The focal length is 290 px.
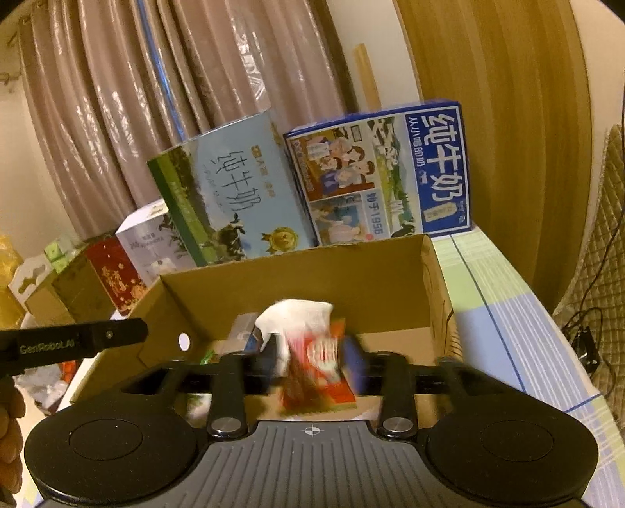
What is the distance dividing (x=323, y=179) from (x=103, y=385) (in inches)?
16.59

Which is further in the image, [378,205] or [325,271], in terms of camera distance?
[378,205]

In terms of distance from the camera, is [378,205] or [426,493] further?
[378,205]

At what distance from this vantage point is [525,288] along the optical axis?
1.064 feet

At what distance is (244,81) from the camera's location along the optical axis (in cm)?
109.0

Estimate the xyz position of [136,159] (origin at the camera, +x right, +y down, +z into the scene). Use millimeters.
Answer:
(-914, -574, 1243)

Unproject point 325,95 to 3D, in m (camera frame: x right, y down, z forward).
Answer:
(0.062, -0.781, 1.146)

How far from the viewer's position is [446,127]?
0.376 metres

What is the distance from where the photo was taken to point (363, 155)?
1.384 ft

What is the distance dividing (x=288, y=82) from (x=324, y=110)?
212mm

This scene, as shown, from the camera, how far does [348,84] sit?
1123 mm

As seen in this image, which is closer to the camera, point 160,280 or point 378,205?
point 160,280

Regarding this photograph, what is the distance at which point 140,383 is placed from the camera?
6.9cm

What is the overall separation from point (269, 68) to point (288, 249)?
104.5 cm

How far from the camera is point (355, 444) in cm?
5.2

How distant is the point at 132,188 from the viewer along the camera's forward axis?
1308mm

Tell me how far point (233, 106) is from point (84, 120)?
887 mm

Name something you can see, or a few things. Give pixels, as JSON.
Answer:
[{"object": "red snack packet", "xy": [320, 367]}]
